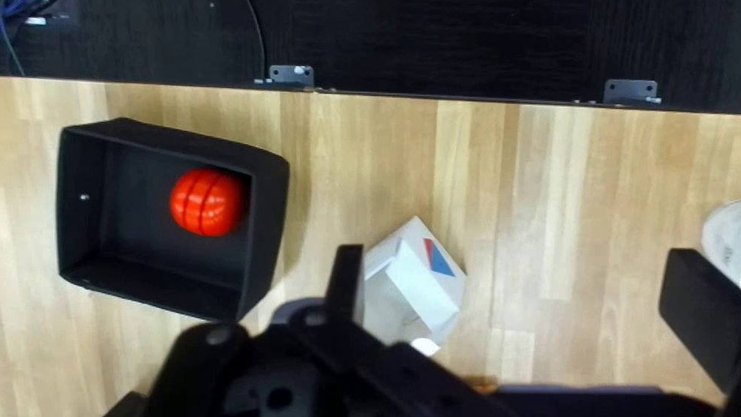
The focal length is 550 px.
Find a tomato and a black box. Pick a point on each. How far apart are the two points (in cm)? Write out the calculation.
Tomato: pixel (206, 202), depth: about 43.4 cm
Black box: pixel (133, 257), depth: about 50.9 cm
Difference across the image: about 10.9 cm
Depth difference = 50.9 - 43.4 = 7.5 cm
Distance = sqrt(difference across the image^2 + depth difference^2) = sqrt(10.9^2 + 7.5^2) = 13.2 cm
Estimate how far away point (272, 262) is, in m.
0.493
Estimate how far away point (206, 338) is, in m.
0.103
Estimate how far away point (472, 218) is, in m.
0.464
